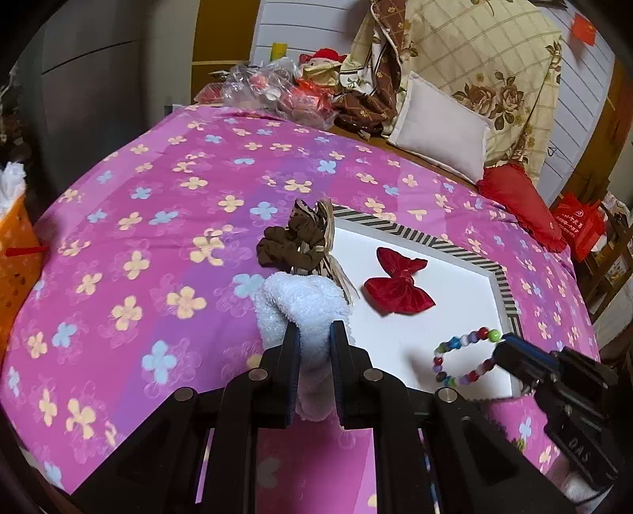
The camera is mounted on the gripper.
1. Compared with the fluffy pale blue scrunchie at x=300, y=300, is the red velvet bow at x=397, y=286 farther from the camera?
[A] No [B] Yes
[B] Yes
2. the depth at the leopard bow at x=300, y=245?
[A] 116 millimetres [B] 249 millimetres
[B] 249 millimetres
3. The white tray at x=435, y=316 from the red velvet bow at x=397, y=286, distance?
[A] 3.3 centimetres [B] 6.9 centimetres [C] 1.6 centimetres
[B] 6.9 centimetres
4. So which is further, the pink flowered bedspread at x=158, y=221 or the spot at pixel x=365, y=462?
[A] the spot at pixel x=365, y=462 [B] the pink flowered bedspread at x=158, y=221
[B] the pink flowered bedspread at x=158, y=221
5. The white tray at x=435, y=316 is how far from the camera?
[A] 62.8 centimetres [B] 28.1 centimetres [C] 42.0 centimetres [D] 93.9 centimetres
[B] 28.1 centimetres
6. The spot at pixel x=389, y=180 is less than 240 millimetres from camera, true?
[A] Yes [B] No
[B] No
